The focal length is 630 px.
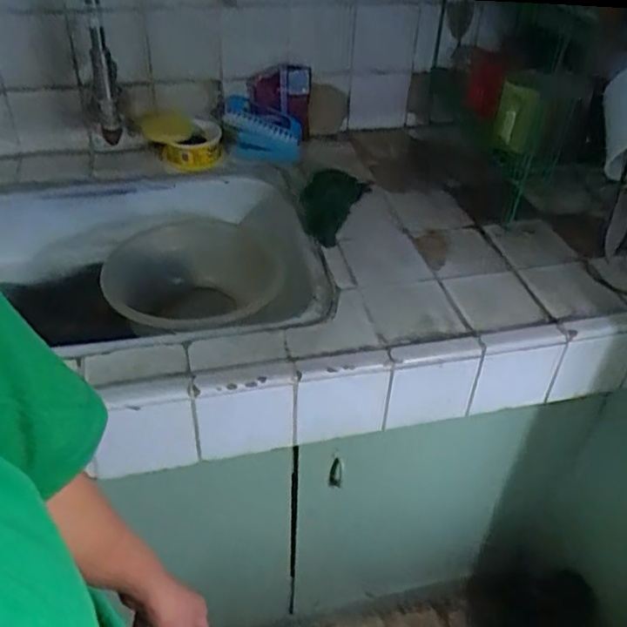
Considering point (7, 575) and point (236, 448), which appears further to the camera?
point (236, 448)

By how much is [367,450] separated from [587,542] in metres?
0.482

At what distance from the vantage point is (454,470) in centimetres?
90.5

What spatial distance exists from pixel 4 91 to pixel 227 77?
1.358 ft

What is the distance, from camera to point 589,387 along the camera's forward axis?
804 millimetres

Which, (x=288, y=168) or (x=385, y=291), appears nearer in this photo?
(x=385, y=291)

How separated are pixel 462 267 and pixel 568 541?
560 millimetres

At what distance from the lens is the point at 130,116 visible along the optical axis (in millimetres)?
1164

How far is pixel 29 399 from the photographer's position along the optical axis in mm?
319

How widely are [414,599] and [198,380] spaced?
2.659 ft

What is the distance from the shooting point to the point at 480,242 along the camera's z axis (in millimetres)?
986

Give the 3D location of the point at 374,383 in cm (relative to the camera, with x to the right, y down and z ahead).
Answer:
(7.0, 8.1, 73.2)

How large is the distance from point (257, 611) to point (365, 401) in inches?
24.64

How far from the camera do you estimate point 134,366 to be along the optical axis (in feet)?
2.348

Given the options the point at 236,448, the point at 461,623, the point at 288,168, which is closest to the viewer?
the point at 236,448

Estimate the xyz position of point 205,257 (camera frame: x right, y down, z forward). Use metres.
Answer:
(-0.183, -0.096, 1.078)

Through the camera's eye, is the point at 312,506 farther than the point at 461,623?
No

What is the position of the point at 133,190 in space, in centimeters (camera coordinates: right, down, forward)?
(-30.8, -21.1, 108.4)

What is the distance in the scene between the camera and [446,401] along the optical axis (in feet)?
2.534

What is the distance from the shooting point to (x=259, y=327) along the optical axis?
778 millimetres

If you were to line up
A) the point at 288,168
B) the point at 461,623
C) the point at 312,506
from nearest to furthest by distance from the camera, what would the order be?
the point at 312,506
the point at 288,168
the point at 461,623

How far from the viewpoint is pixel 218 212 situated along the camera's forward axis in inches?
44.40

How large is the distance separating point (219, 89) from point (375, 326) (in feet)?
2.029
